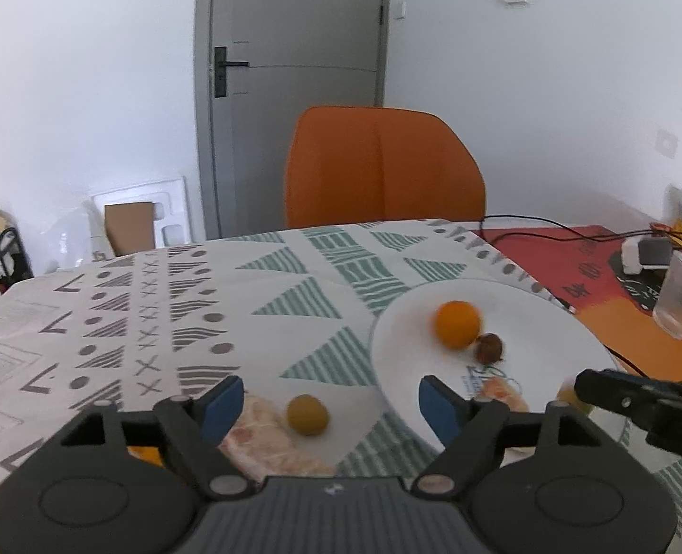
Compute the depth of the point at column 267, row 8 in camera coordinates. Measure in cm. I'd estimate 120.6 cm.
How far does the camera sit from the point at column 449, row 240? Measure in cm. It's roughly 48.3 cm from the lens.
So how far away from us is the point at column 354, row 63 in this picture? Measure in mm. Looks like 1476 mm.
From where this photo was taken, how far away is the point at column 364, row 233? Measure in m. 0.484 m from the camera.
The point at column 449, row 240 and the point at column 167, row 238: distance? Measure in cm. About 144.5 cm, straight-line.
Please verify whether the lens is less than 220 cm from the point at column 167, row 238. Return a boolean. true
